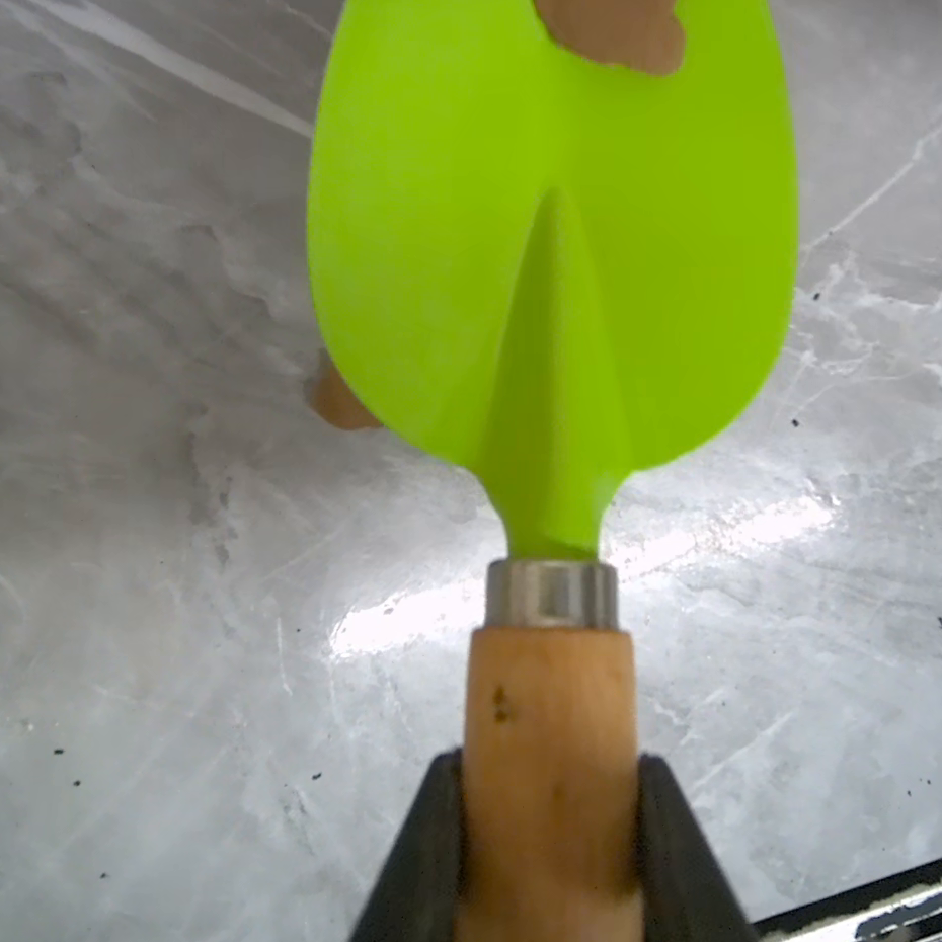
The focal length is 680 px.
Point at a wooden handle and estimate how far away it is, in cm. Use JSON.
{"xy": [552, 899], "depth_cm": 7.2}
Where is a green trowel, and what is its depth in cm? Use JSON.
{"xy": [552, 229], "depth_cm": 9.6}
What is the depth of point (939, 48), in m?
0.181
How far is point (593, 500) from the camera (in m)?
0.092
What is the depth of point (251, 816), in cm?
18.1
